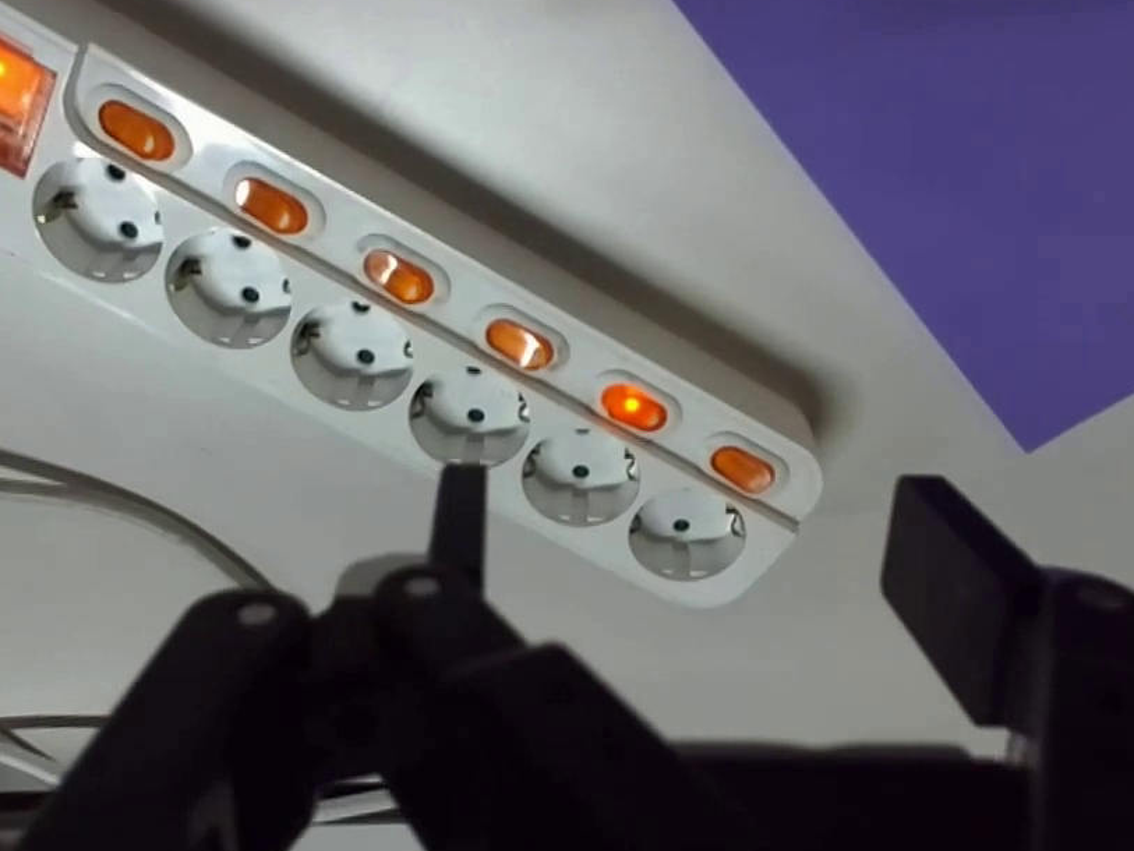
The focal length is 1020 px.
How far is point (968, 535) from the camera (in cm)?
14.2
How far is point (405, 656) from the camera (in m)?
0.11
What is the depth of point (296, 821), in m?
0.12
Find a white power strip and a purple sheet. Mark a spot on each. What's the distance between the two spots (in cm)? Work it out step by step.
White power strip: at (46, 129), depth ≈ 28.8 cm
Purple sheet: at (1069, 87), depth ≈ 29.4 cm
Gap across the image ≈ 29.1 cm
Depth gap = 29.4 − 28.8 = 0.6 cm
Total distance = √(gap across the image² + depth gap²) = √(29.1² + 0.6²) = 29.1 cm
